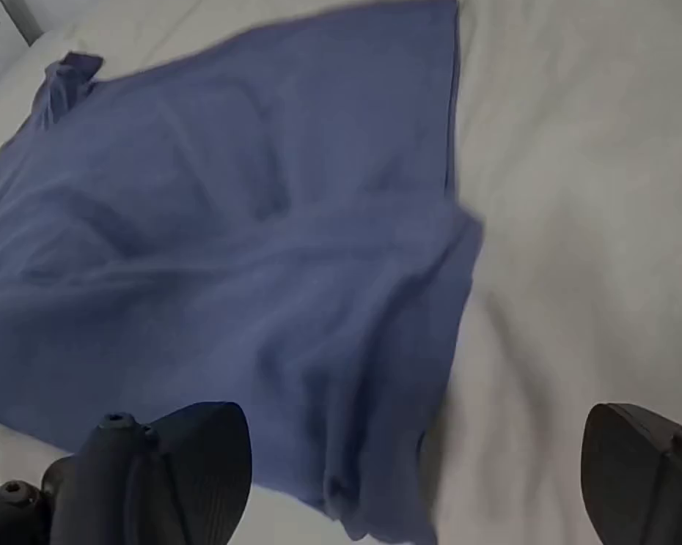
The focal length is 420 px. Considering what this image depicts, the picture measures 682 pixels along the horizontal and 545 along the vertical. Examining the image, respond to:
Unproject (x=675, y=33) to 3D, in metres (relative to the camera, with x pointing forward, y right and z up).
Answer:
(0.199, 0.240, 0.171)

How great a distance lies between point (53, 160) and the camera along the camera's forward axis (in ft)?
1.261

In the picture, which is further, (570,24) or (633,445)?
(570,24)

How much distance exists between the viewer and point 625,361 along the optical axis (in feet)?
0.455

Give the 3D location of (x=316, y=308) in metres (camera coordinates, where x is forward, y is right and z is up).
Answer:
(0.197, -0.012, -0.017)

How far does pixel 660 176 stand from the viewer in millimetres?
164

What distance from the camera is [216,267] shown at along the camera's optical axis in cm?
23.2

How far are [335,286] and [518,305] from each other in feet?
0.277

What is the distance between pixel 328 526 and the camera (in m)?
0.154

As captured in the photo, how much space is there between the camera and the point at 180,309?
9.13 inches

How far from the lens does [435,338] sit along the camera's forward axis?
17.3cm

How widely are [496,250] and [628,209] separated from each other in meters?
0.070

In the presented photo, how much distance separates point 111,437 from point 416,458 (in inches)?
4.43

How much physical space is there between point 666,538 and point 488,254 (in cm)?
14.4

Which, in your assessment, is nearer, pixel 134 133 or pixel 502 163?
pixel 502 163

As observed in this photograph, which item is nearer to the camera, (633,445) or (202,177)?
(633,445)

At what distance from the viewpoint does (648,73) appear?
0.635 ft

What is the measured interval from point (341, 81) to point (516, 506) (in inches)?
10.77

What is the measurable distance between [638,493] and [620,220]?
0.139 m

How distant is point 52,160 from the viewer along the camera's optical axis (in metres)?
0.386

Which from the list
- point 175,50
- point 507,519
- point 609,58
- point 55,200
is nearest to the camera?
point 507,519

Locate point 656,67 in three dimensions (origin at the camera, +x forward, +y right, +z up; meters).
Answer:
(0.193, 0.203, 0.131)

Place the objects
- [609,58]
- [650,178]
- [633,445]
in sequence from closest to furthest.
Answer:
[633,445]
[650,178]
[609,58]
